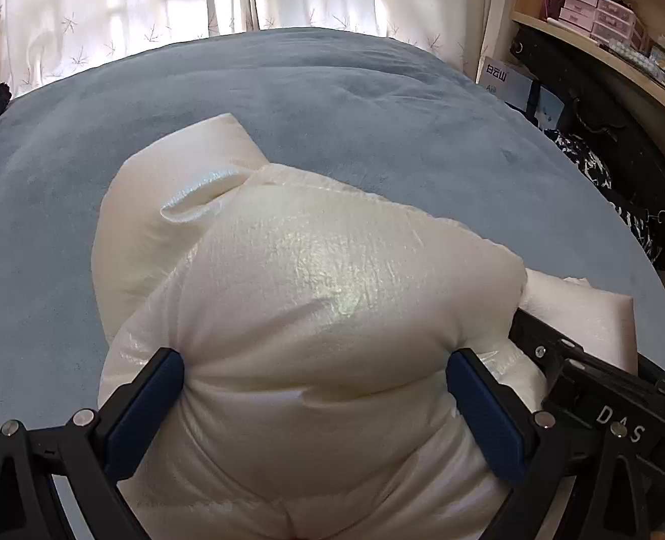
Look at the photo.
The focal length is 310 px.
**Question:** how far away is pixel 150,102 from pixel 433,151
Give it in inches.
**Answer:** They're about 16.7 inches apart.

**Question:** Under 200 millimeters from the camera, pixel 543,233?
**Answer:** No

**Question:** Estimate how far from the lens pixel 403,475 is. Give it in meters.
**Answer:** Close to 0.086 meters.

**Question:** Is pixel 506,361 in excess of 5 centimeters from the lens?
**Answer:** Yes

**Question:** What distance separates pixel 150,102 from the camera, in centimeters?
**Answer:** 37.4 centimeters, roughly.

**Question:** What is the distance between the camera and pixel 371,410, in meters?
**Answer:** I'd say 0.092 meters.

